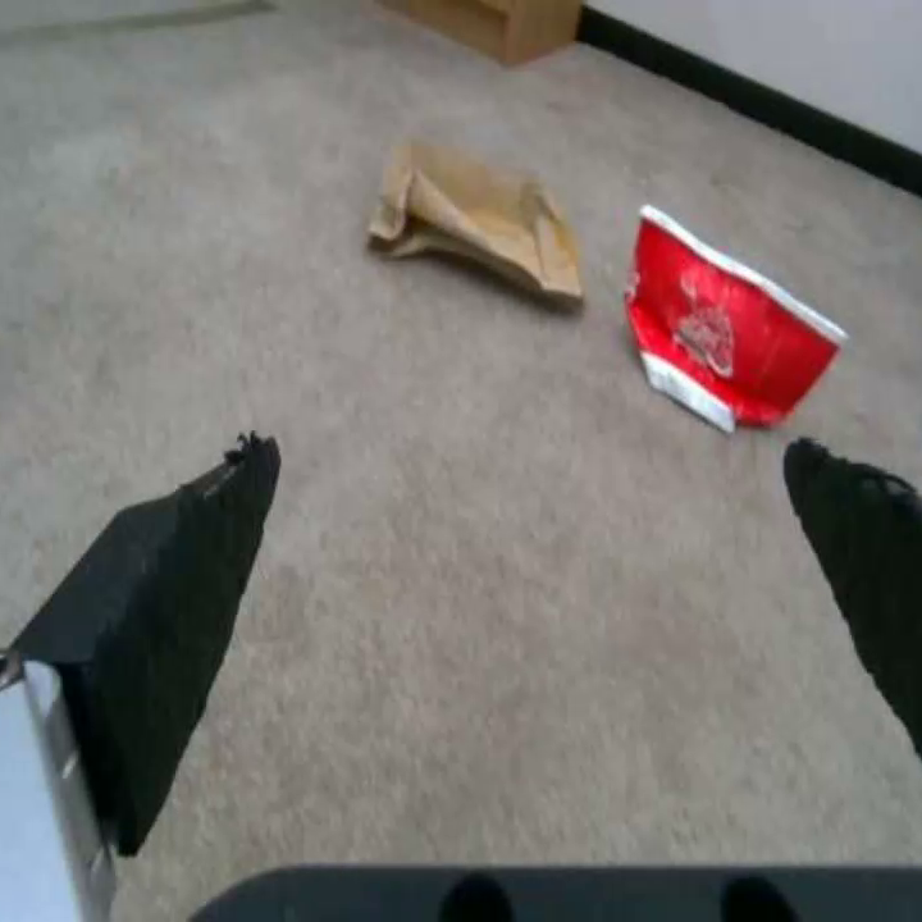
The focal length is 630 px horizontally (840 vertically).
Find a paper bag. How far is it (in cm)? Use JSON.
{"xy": [446, 202], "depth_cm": 50.3}
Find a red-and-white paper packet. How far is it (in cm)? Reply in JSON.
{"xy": [733, 347], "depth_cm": 47.3}
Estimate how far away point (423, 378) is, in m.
0.433
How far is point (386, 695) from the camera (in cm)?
28.0
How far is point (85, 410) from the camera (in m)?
0.345
